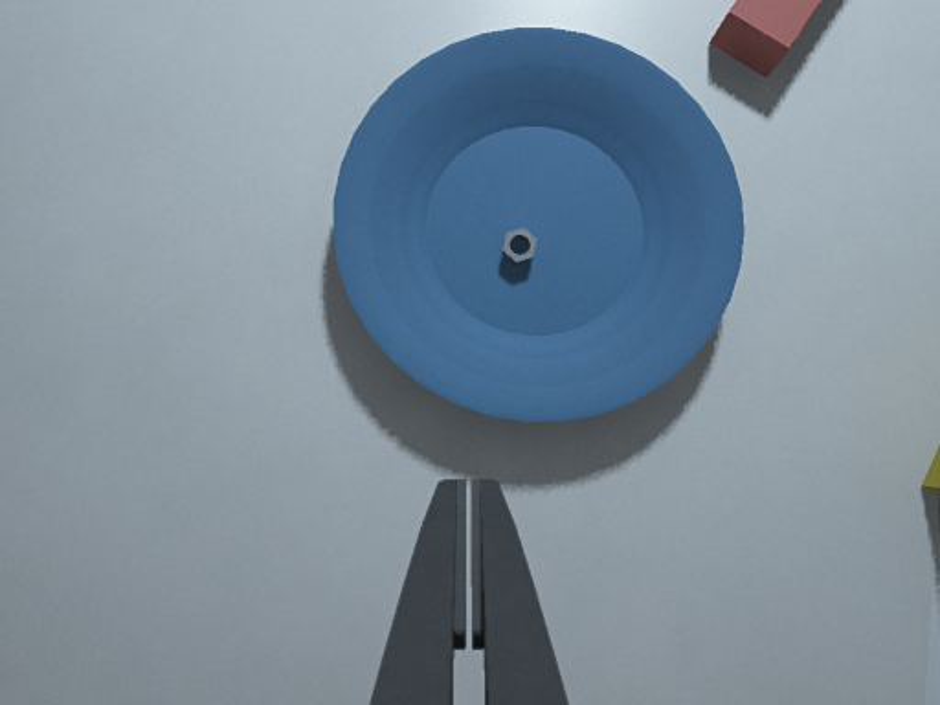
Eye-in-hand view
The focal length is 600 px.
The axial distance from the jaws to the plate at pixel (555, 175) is 6 inches.
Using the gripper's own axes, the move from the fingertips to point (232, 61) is 4 inches to the left, 3 inches up and 8 inches forward.
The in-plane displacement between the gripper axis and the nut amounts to 1 inch to the right and 1 inch up.
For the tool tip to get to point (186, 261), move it 5 inches to the left, 0 inches up and 6 inches forward.
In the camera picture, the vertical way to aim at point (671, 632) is down.
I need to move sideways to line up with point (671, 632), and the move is 3 inches to the right.
